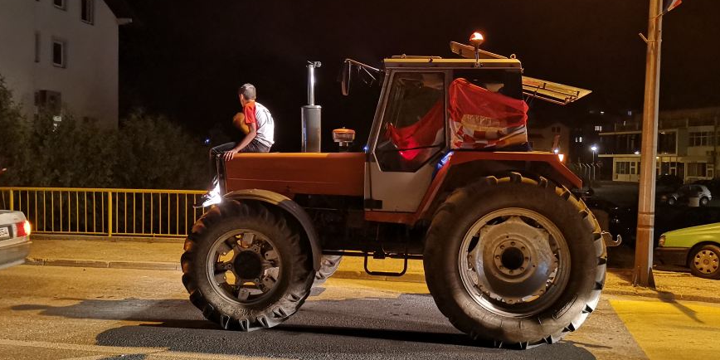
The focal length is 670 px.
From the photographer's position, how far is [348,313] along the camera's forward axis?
7.78 m

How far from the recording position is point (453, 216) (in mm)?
6134

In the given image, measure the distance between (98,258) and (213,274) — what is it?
586 centimetres

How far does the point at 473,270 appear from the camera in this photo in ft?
21.2

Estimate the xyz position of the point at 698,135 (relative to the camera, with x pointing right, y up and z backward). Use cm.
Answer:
(3120, 409, -6117)

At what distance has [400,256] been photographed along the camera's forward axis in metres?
6.94

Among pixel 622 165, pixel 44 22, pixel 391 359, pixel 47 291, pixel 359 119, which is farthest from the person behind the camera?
pixel 622 165

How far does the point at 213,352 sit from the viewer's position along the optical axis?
6.03 m

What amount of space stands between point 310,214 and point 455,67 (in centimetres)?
221

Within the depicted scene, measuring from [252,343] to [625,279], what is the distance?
6507 millimetres

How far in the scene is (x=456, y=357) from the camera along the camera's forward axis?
19.5ft

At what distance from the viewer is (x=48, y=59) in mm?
29950

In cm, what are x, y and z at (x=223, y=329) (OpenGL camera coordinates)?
(-136, -149, -677)

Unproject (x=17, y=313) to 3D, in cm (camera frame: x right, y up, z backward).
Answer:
(-375, -147, -751)

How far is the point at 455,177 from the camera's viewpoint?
6.48 metres

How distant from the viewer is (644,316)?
7.88m

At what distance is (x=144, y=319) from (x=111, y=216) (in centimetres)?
720

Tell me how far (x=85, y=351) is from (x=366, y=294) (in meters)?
3.86

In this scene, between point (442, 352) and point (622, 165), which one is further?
point (622, 165)

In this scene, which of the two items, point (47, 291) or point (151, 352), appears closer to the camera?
point (151, 352)

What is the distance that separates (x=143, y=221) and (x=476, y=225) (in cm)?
952

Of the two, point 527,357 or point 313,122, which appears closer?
point 527,357

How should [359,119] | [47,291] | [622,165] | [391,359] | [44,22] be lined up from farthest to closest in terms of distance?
[622,165]
[44,22]
[47,291]
[359,119]
[391,359]
